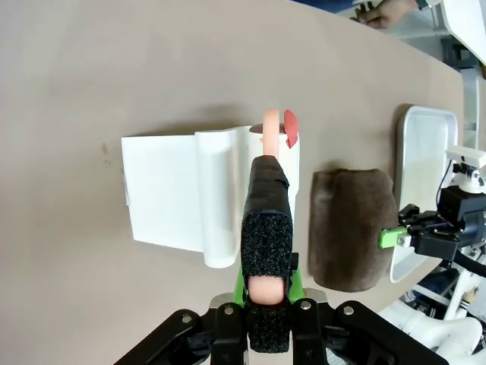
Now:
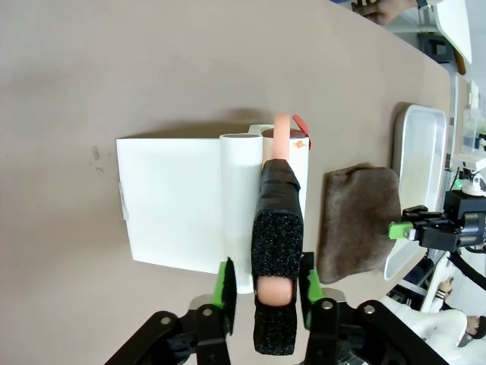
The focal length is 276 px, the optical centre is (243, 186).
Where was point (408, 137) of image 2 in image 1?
[414, 139]
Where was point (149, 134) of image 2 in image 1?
[148, 134]
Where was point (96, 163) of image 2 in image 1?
[105, 157]
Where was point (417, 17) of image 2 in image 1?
[432, 20]
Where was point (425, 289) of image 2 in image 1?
[449, 299]
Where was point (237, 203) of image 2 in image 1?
[208, 187]
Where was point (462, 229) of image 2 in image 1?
[462, 232]
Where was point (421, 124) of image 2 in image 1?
[429, 126]
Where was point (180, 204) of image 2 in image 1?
[169, 190]
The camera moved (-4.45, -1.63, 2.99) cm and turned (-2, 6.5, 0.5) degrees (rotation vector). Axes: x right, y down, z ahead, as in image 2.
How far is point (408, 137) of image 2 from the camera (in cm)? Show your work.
In image 1: (414, 139)
Lens distortion: too large to triangulate
Depth ≈ 47.7 cm
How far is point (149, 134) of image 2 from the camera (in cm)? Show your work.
In image 1: (148, 134)
Lens distortion: too large to triangulate
Depth ≈ 20.8 cm
